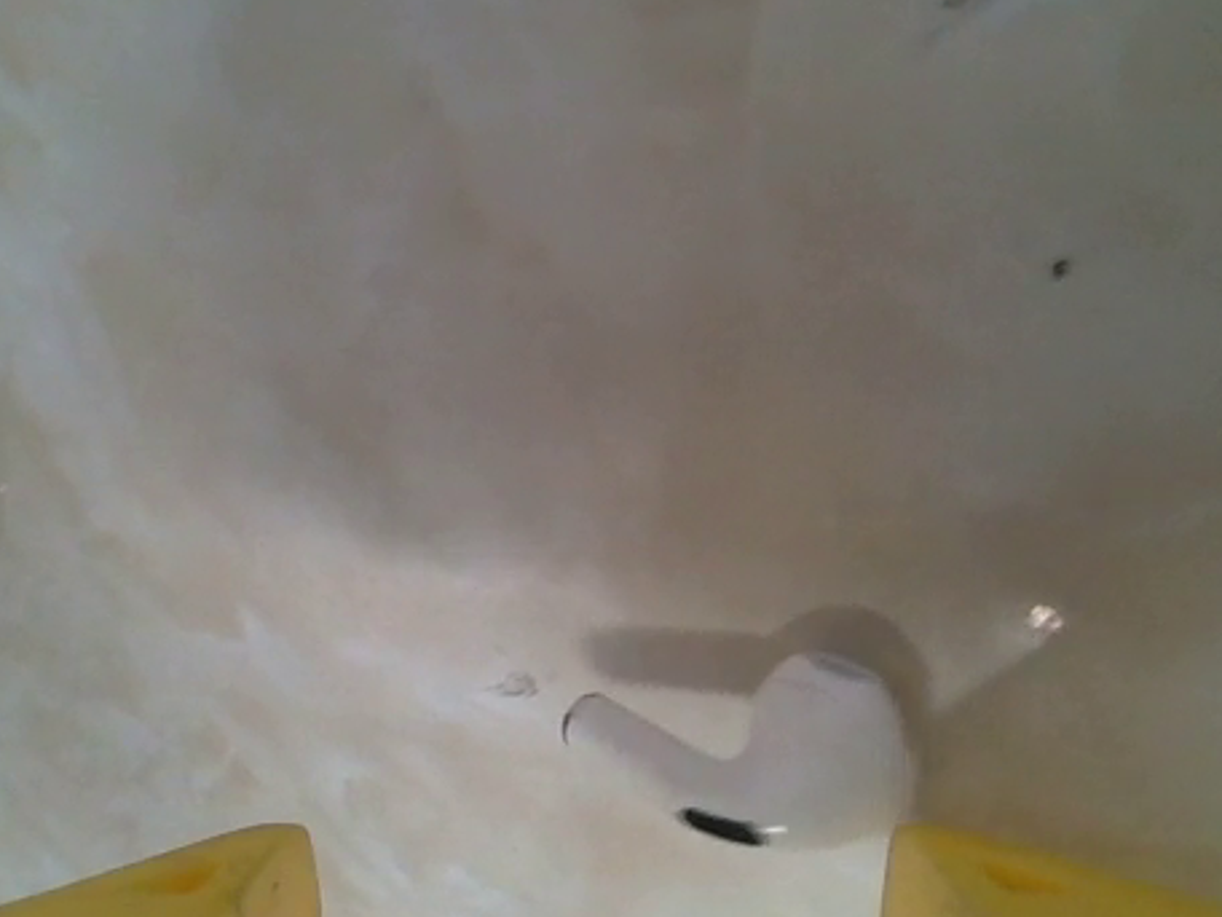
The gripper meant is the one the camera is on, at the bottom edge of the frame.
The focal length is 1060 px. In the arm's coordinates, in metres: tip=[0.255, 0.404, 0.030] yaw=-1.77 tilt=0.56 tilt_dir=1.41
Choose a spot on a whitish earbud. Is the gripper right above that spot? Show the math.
Whitish earbud: pixel (824, 773)
Spot straight below the gripper: (678, 780)
Error right in the image ≈ 0.015 m
Error up in the image ≈ 0.007 m
Image right, in the arm's axes = (cos(yaw), sin(yaw)) = (cos(-1.77), sin(-1.77)) = (-0.198, -0.980)
Image up, in the arm's axes = (-sin(yaw), cos(yaw)) = (0.980, -0.198)
Move = error right × image right + error up × image up = 0.015 × (-0.198, -0.980) + 0.007 × (0.980, -0.198) = (0.004, -0.016) m
New position = tip + move = (0.255, 0.404) + (0.004, -0.016) = (0.259, 0.388) m
Length of the move = √(0.004² + (-0.016)²) = 0.016 m
Lined up (within 0.02 m)? 0.016 < 0.02, so yes
